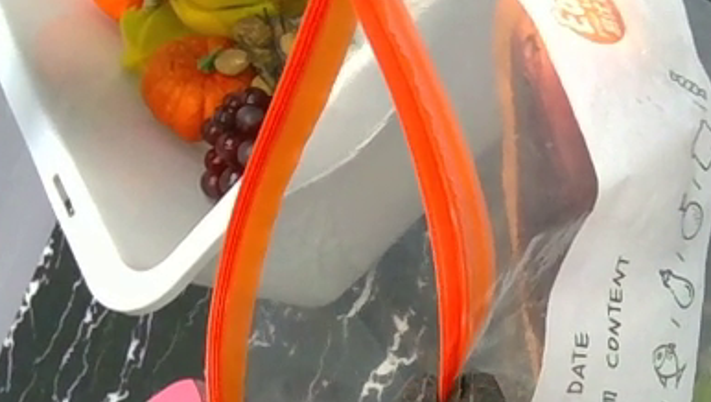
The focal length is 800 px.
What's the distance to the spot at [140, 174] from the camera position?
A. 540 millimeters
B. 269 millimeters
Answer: A. 540 millimeters
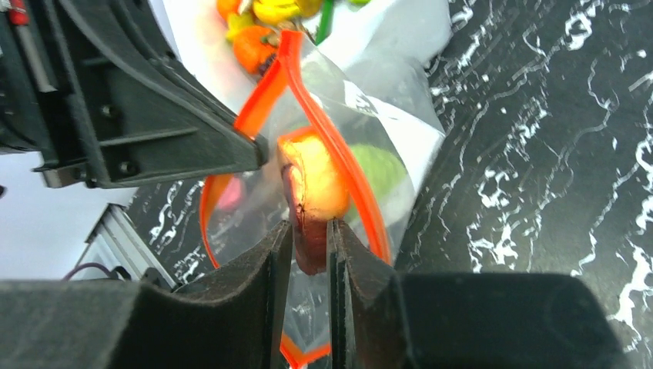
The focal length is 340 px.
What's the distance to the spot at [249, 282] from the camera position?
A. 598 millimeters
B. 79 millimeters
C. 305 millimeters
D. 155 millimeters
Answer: B. 79 millimeters
